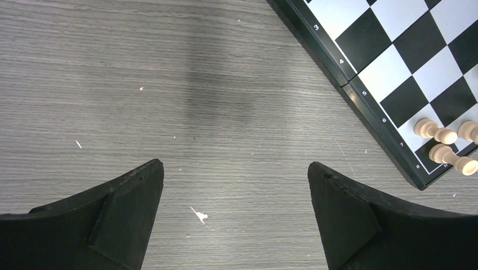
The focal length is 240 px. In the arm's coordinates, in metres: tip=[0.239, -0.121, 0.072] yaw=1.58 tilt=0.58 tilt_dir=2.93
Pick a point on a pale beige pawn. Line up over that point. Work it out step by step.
Pale beige pawn: pixel (429, 130)
Going straight down, the gripper lands at: (225, 136)
Gap right in the picture ≈ 0.162 m
Gap up in the picture ≈ 0.008 m
Picture right, in the arm's axes = (cos(yaw), sin(yaw)) = (cos(1.58), sin(1.58)) = (-0.009, 1.000)
Picture up, in the arm's axes = (-sin(yaw), cos(yaw)) = (-1.000, -0.009)
Move = gap right * picture right + gap up * picture up = 0.162 * (-0.009, 1.000) + 0.008 * (-1.000, -0.009) = (-0.009, 0.162) m
New position = tip + move = (0.239, -0.121) + (-0.009, 0.162) = (0.230, 0.041) m
Distance to move = sqrt((-0.009)^2 + 0.162^2) = 0.162 m
Lined up to begin with (within 0.02 m)? 0.162 >= 0.02, so no
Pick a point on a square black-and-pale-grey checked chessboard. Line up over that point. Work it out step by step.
Square black-and-pale-grey checked chessboard: pixel (392, 48)
Going straight down, the gripper lands at: (225, 136)
Gap right in the picture ≈ 0.123 m
Gap up in the picture ≈ 0.071 m
Picture right, in the arm's axes = (cos(yaw), sin(yaw)) = (cos(1.58), sin(1.58)) = (-0.009, 1.000)
Picture up, in the arm's axes = (-sin(yaw), cos(yaw)) = (-1.000, -0.009)
Move = gap right * picture right + gap up * picture up = 0.123 * (-0.009, 1.000) + 0.071 * (-1.000, -0.009) = (-0.072, 0.122) m
New position = tip + move = (0.239, -0.121) + (-0.072, 0.122) = (0.167, 0.001) m
Distance to move = sqrt((-0.072)^2 + 0.122^2) = 0.142 m
Lined up to begin with (within 0.02 m)? 0.142 >= 0.02, so no
